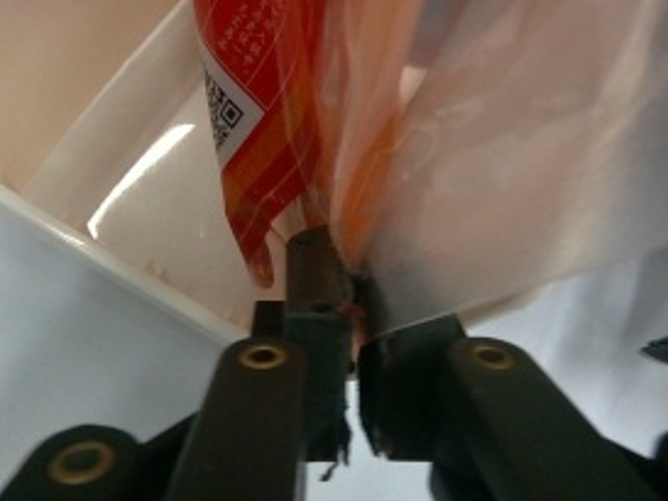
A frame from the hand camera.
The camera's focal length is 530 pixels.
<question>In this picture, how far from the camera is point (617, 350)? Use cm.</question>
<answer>17.8 cm</answer>
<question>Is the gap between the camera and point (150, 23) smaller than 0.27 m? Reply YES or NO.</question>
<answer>YES</answer>
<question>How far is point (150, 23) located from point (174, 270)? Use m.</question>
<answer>0.082 m</answer>
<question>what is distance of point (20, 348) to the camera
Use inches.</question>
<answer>5.5 in</answer>
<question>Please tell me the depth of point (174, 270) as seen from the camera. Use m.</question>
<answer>0.154 m</answer>
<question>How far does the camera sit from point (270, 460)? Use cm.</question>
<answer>5.4 cm</answer>
